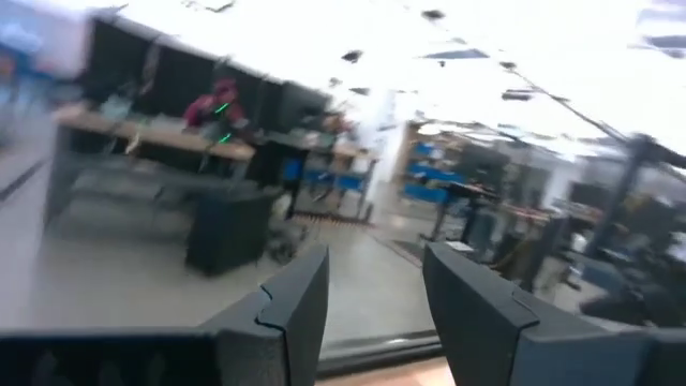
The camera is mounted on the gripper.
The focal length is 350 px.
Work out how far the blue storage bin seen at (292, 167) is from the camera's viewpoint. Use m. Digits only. 3.85
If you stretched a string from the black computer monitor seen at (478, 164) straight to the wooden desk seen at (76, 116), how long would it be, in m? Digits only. 3.86
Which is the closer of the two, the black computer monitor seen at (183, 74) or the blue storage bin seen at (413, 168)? black computer monitor
